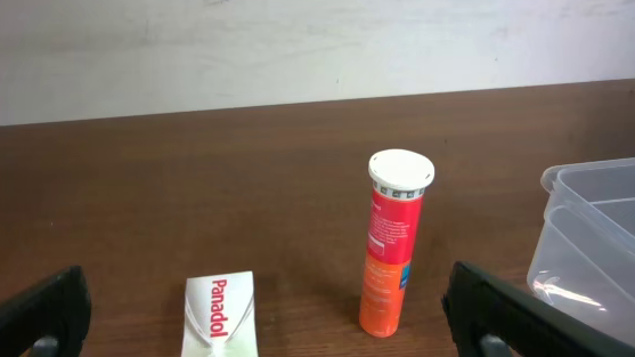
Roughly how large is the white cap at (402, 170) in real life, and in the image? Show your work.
Real size: about 3.5 cm
Edge pixels: (368, 170), (433, 170)
Apparent size = 433 - 368 = 65 px
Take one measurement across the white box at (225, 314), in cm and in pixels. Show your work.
Real size: about 4.7 cm
Edge pixels: (185, 314), (253, 314)
Apparent size = 253 - 185 = 68 px
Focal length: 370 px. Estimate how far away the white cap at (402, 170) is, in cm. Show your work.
Distance = focal length * real size / apparent size = 370 * 3.5 / 65 = 19.9 cm
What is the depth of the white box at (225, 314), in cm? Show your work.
Distance = focal length * real size / apparent size = 370 * 4.7 / 68 = 25.6 cm
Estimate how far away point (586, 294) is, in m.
0.238
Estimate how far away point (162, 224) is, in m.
0.378
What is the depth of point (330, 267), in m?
0.318
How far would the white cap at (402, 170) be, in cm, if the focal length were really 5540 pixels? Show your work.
Distance = focal length * real size / apparent size = 5540 * 3.5 / 65 = 298.3 cm
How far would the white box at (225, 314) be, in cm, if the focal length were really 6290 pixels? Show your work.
Distance = focal length * real size / apparent size = 6290 * 4.7 / 68 = 434.8 cm
